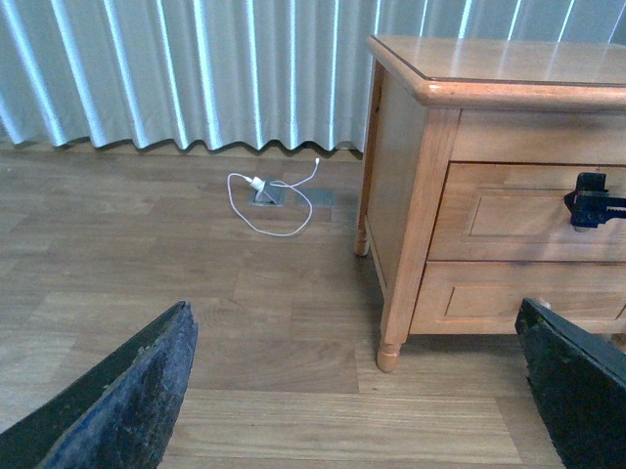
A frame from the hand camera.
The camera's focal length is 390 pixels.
**Question:** Please report the left/right offset of the nightstand at [421, 194] from the gripper. Measure in millimeters. A rough figure will do. Digits only. Positive means left.
**Answer:** -121

**Question:** What depth would a depth sensor at the camera report for the nightstand at [421, 194]? Measure in millimeters. A rough figure will do. Digits only.
**Answer:** 465

